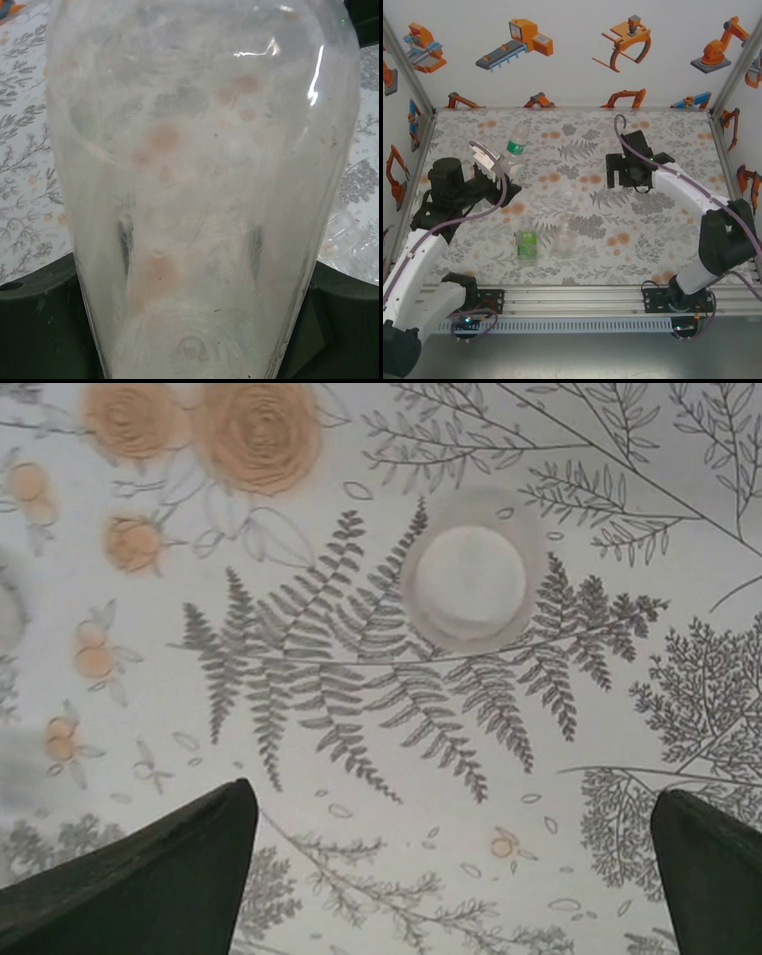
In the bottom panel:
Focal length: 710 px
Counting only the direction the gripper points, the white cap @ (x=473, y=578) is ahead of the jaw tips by 95 mm.
